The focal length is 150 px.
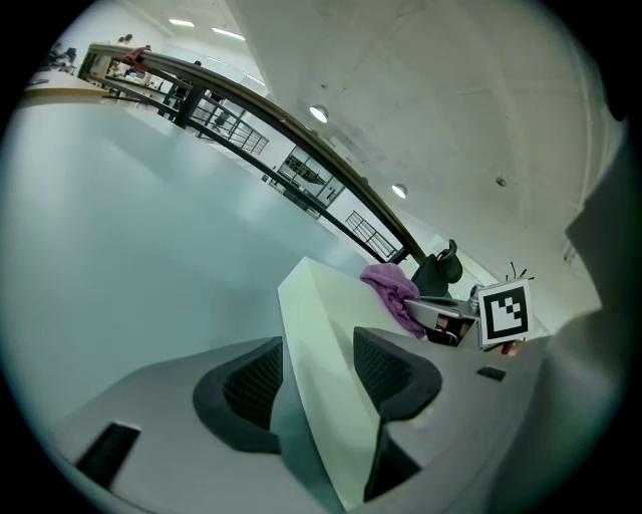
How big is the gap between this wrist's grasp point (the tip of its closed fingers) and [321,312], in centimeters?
1.3

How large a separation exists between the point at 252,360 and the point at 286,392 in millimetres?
49

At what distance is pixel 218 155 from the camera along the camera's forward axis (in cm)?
38.7

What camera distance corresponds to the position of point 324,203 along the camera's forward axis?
675.4 centimetres

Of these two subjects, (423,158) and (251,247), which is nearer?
(251,247)

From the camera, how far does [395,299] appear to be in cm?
22.1

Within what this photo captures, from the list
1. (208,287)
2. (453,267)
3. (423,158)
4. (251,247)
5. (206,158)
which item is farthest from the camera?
(423,158)

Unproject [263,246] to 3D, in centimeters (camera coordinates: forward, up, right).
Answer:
(21.6, 1.3, -8.6)

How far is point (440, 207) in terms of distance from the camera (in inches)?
139.01

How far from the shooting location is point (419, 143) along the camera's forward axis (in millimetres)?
2567

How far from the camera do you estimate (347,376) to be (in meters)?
0.089

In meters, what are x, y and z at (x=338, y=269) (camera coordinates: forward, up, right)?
(0.364, -0.034, 0.042)

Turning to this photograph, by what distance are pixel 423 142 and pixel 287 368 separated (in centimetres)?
414.8

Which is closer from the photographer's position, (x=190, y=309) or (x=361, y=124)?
(x=190, y=309)

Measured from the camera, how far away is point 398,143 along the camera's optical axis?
305.7 centimetres

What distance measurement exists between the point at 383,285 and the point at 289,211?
1.133ft

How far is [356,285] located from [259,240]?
6.12 inches

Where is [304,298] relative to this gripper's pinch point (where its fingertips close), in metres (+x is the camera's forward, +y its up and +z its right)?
(0.021, 0.015, -0.023)

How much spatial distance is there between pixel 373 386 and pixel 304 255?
9.42 inches

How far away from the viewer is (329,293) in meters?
0.140

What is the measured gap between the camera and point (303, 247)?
31.5 centimetres

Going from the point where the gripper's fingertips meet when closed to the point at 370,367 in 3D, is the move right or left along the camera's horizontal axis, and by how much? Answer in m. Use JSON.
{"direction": "right", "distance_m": 0.025}

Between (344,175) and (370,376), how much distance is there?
69.5 cm

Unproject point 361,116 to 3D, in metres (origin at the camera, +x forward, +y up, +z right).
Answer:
(3.085, 3.646, 1.055)

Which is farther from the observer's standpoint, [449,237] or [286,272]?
[449,237]

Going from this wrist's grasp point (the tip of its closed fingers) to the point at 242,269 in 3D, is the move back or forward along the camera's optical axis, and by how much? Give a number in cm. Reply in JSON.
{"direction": "forward", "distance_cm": 4.5}

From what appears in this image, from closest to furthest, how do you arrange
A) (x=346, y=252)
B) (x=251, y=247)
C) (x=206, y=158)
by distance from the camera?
1. (x=251, y=247)
2. (x=206, y=158)
3. (x=346, y=252)
